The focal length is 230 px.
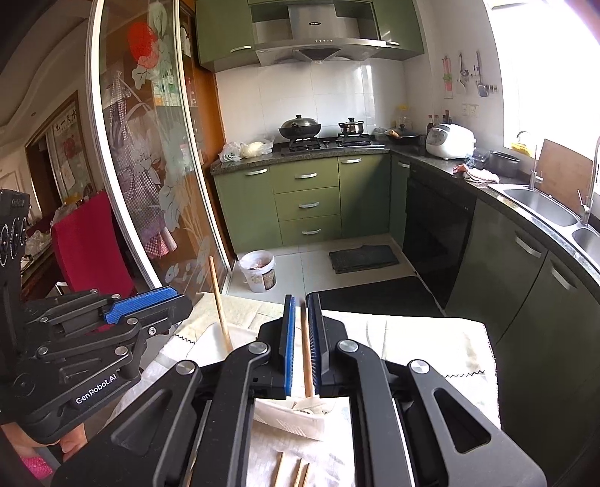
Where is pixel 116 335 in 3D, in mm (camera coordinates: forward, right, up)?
(87, -96, -47)

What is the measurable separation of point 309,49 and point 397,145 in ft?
3.243

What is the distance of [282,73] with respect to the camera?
5.173 ft

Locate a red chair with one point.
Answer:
[90,247]

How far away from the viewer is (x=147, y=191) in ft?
2.547

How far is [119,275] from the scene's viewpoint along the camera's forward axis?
0.934 m

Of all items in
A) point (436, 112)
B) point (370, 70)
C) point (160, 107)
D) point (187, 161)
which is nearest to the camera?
point (160, 107)

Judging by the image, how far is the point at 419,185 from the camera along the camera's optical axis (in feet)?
3.823

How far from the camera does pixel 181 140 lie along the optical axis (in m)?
1.091

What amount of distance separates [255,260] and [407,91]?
2042 millimetres

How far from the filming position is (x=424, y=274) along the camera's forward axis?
129.2 cm

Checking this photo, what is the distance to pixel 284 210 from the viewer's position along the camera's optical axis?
1.681 meters

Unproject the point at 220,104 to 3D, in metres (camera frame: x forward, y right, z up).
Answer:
(1.681, -0.686, 1.268)

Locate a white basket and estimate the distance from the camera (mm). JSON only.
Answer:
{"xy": [293, 420], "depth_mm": 158}

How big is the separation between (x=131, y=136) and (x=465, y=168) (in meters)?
1.350

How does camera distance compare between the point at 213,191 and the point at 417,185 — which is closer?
the point at 417,185

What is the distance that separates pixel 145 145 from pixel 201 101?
91.5 cm

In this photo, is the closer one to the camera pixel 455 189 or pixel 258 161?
pixel 455 189

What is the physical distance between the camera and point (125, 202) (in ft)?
2.057
